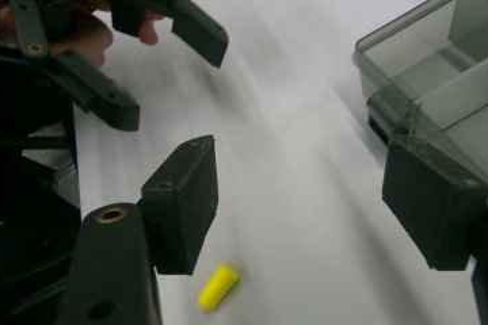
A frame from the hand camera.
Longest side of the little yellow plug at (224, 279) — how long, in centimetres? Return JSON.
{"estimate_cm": 2.4}
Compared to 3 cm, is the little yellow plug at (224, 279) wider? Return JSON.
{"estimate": false}
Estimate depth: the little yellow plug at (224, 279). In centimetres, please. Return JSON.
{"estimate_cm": 15.1}
